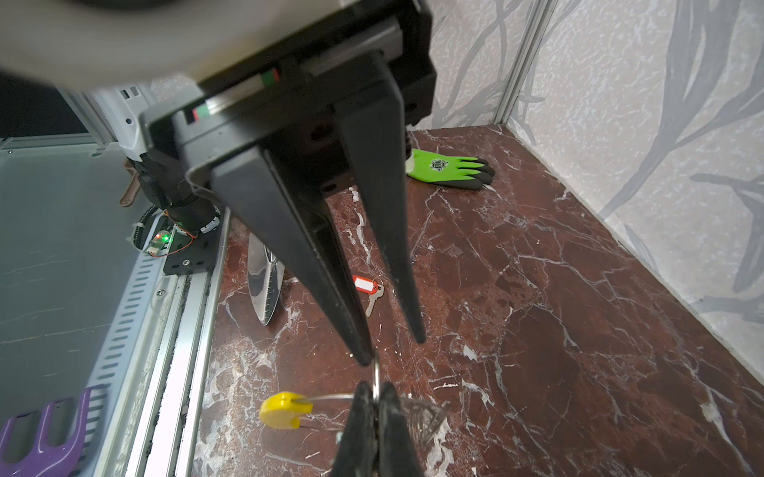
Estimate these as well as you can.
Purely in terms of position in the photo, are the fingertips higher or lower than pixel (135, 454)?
higher
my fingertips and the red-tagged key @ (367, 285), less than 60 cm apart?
yes
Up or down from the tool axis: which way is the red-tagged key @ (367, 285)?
down
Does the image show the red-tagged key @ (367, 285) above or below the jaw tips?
above
